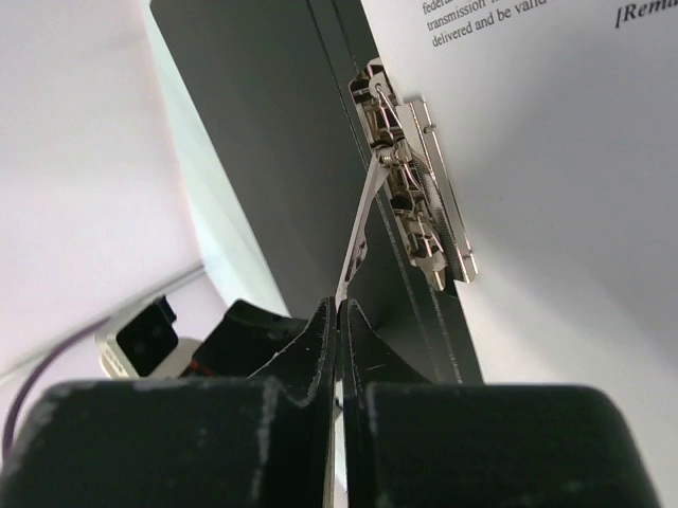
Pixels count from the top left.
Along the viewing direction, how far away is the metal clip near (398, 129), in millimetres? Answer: 145 mm.
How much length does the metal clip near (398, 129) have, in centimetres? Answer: 9 cm.
